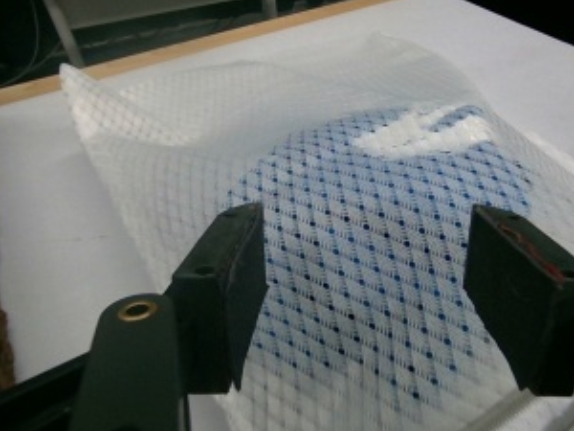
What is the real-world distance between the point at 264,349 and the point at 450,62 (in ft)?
1.039

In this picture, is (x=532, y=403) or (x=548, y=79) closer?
(x=532, y=403)

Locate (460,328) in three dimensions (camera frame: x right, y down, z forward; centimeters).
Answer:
(7.1, 4.6, 16.4)

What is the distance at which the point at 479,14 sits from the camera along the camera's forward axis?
1.459 ft

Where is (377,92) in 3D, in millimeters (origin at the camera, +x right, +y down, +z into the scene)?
(72, -96, 320)

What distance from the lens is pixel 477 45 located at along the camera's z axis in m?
0.391

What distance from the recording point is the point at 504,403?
0.526 feet

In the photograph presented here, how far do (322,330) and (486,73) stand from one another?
30.2cm

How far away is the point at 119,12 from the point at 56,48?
310 mm

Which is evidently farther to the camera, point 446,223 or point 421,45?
point 421,45

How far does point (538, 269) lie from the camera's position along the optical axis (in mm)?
68

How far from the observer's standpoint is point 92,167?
0.288 meters

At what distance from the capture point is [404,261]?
0.569ft

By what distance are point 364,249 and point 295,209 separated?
1.39 inches

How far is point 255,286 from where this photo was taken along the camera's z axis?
89 millimetres

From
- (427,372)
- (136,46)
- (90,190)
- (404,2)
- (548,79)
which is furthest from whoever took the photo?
(136,46)

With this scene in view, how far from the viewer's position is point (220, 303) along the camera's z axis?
2.73 inches

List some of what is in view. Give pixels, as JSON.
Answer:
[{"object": "mesh", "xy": [209, 106]}]
